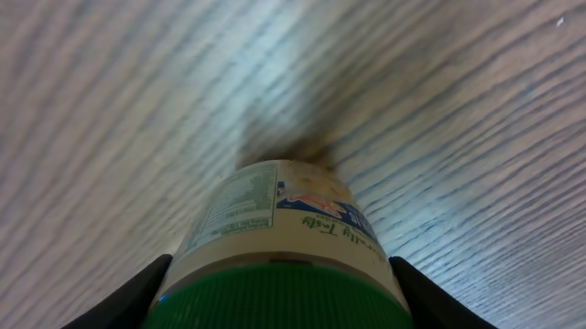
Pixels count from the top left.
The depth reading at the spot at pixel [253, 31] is 0.12 meters.
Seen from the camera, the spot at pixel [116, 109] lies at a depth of 0.14 meters.
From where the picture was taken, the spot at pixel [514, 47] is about 0.12 meters away.
